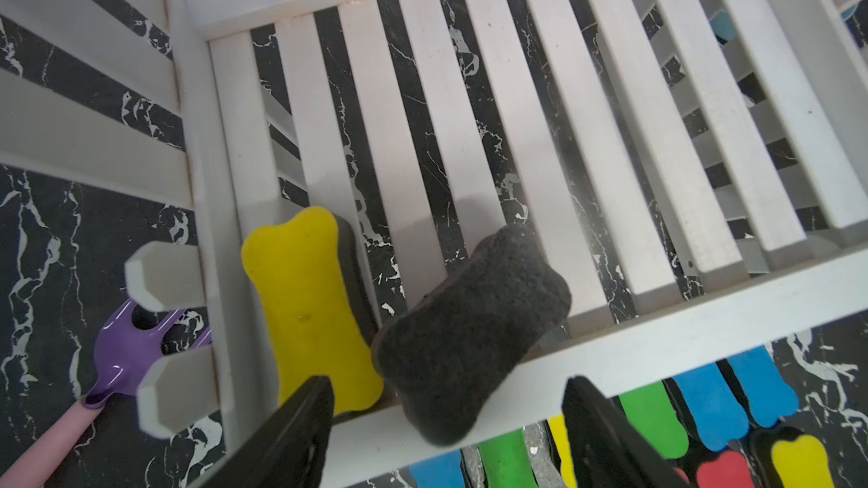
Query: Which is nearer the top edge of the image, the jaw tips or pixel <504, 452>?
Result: the jaw tips
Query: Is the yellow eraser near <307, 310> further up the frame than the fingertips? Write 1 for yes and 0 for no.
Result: 1
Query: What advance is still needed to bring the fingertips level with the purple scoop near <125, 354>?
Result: 0.11m
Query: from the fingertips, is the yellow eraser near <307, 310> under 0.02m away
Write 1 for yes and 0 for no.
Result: 0
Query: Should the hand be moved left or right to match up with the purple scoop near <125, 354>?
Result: left
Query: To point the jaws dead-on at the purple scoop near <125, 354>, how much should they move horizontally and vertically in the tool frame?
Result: left 0.25m, down 0.11m
